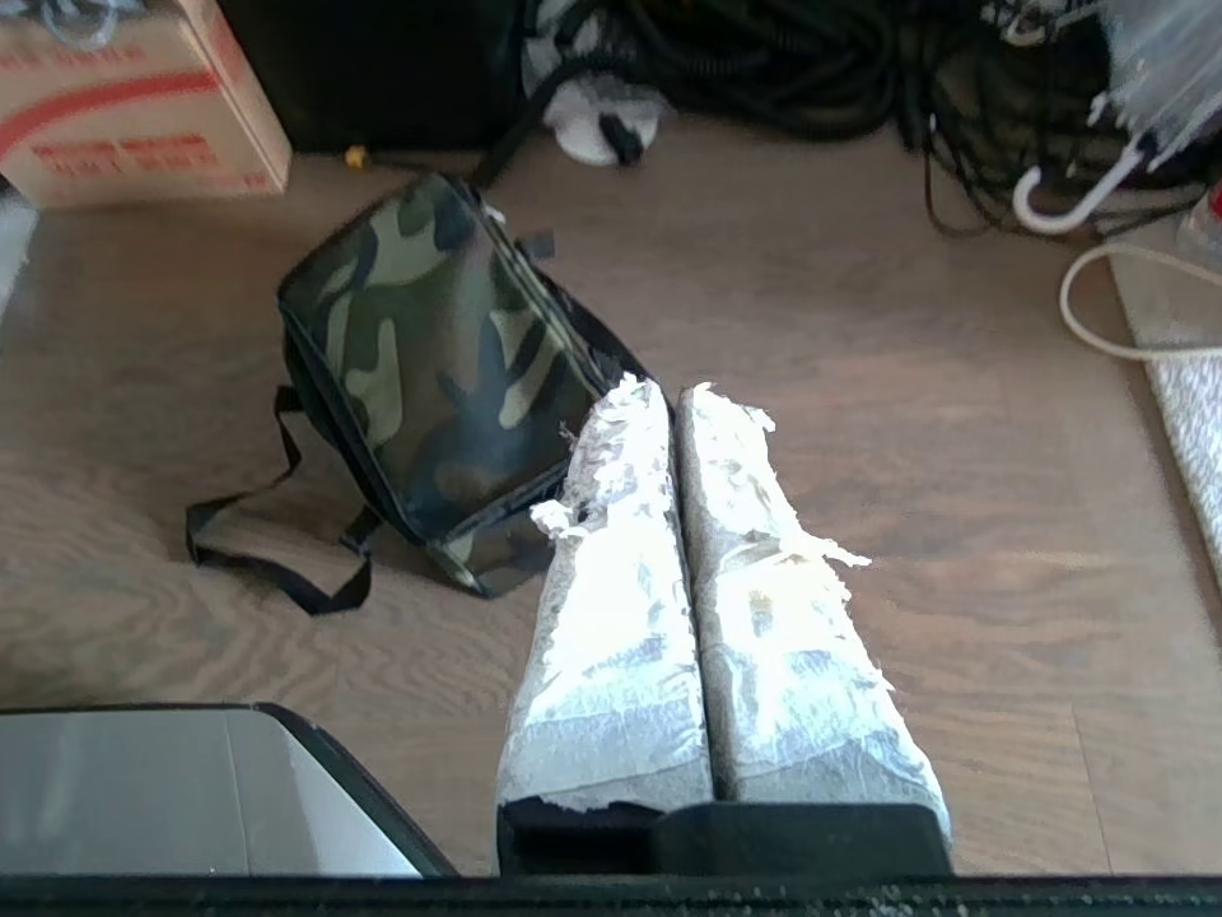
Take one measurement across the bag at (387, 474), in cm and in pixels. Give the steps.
Real size ≈ 36.5 cm
Edge pixels: (316, 614), (509, 238)
Size in the image = √((509 − 316)² + (614 − 238)²) = 423 px
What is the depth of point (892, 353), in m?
0.811
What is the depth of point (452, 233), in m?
0.691
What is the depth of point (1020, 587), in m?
0.709
